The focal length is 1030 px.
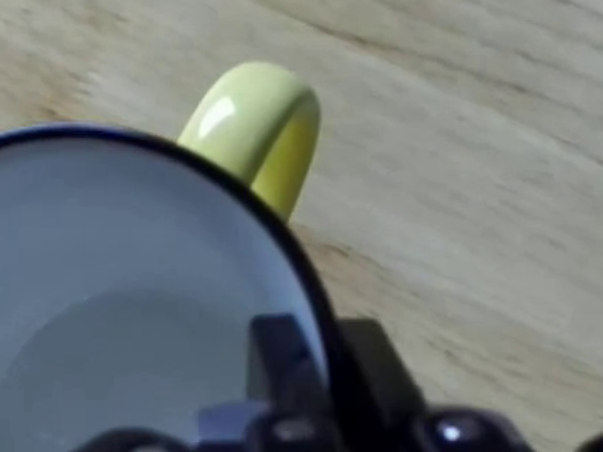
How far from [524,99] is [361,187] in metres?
0.05

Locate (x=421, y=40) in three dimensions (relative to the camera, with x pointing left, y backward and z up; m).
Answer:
(-0.031, -0.287, 0.050)

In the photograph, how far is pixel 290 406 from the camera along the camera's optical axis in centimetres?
13.8

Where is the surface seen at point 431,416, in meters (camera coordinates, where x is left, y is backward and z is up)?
(-0.016, -0.137, -0.025)

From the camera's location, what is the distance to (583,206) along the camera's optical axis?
28.9 centimetres

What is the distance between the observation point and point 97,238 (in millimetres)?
182

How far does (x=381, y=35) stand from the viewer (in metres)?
0.28

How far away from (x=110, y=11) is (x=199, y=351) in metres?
0.12

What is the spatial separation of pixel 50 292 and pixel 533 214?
0.15 m

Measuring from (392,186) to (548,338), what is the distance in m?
0.06

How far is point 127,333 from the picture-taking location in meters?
0.19

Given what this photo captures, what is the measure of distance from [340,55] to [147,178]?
0.386ft

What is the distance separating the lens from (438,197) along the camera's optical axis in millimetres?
281

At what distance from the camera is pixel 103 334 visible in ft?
0.61

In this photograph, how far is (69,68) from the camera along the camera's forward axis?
266 mm

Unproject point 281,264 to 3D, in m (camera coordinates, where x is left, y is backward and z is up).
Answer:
(0.004, -0.172, -0.006)

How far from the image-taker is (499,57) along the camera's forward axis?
0.29 metres

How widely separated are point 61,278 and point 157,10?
11.2 cm
